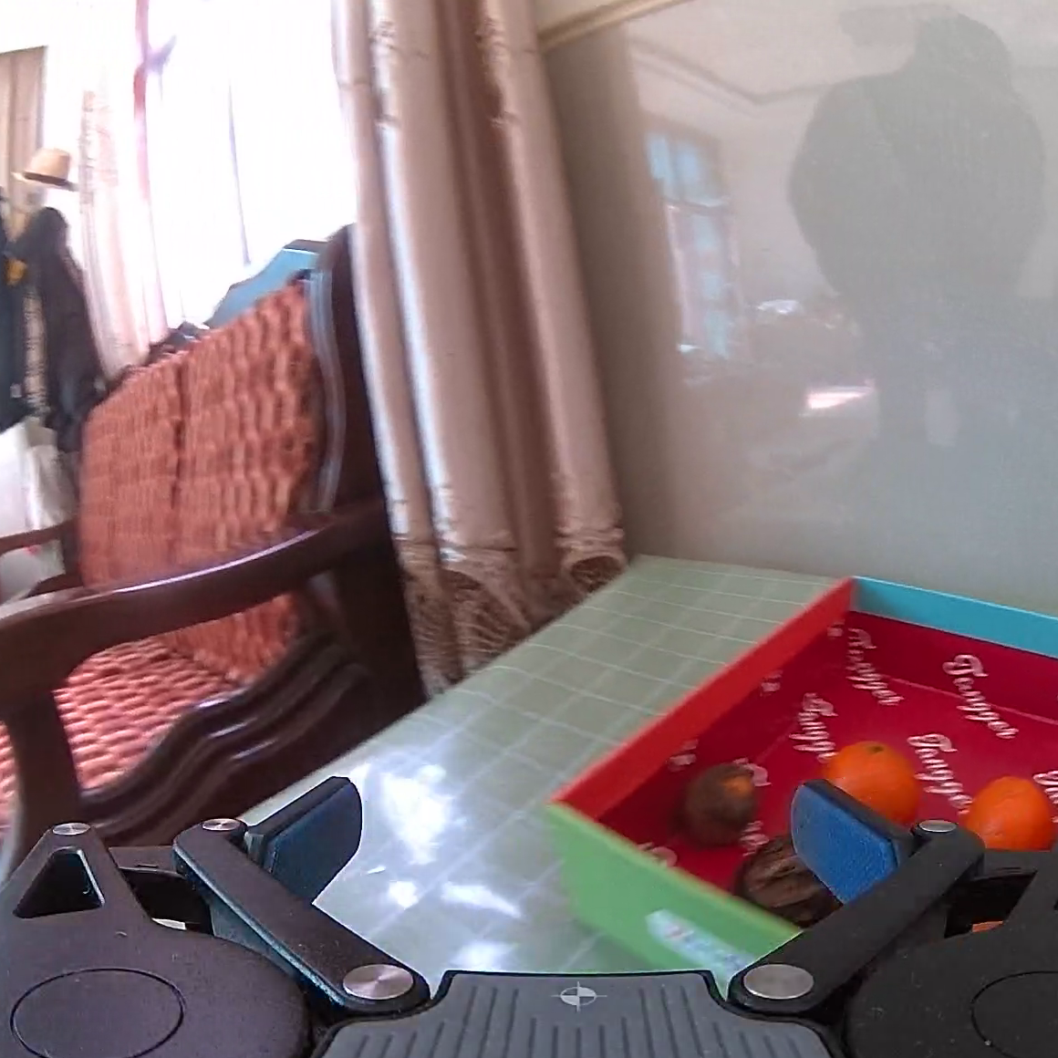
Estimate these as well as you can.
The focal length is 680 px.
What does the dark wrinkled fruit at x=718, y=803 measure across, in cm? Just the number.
3.0

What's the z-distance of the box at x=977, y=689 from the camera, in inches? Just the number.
13.1

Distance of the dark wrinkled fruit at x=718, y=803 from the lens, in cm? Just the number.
26.1

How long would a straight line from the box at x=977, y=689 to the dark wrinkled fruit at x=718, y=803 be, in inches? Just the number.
7.2

